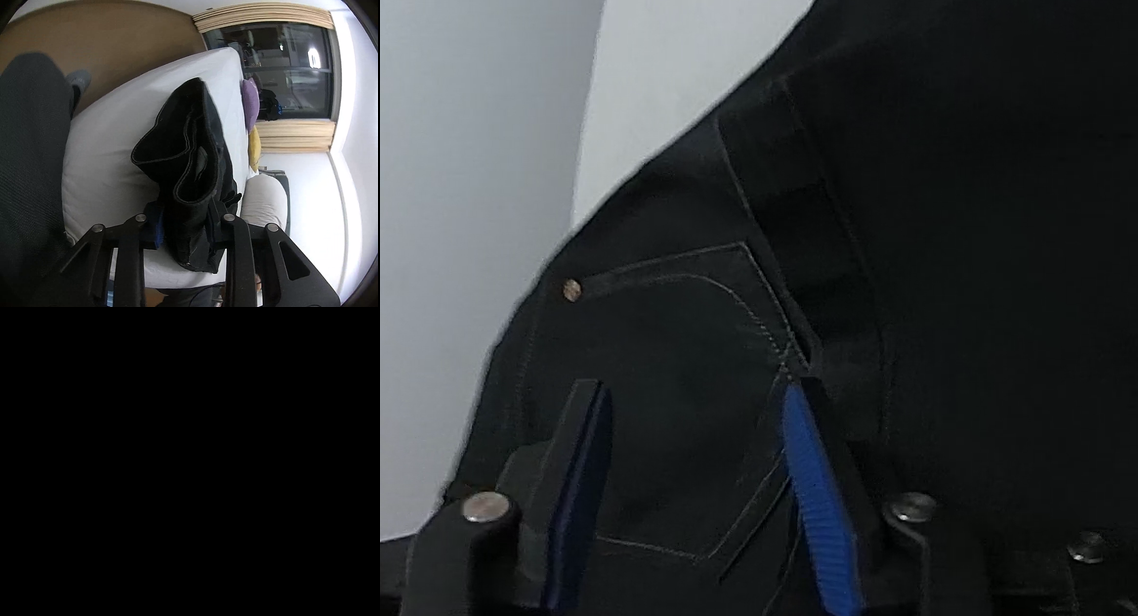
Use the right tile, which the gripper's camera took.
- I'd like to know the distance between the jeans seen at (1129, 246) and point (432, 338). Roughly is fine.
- 44 in.
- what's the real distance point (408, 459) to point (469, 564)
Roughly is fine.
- 42 in.
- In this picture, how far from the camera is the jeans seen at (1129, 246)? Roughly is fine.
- 5 in.
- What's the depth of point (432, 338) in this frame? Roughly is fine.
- 39 in.
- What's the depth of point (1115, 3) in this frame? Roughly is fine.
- 4 in.
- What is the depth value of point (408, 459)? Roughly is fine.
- 37 in.
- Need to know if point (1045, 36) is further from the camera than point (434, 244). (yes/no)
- No.
